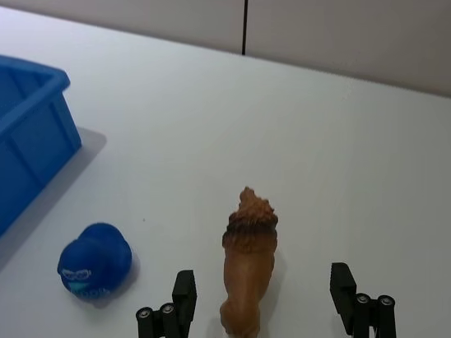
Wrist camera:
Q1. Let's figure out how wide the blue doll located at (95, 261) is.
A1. 1.8 inches

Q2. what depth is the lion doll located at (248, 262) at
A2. 7.2 inches

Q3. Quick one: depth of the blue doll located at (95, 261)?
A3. 7.6 inches

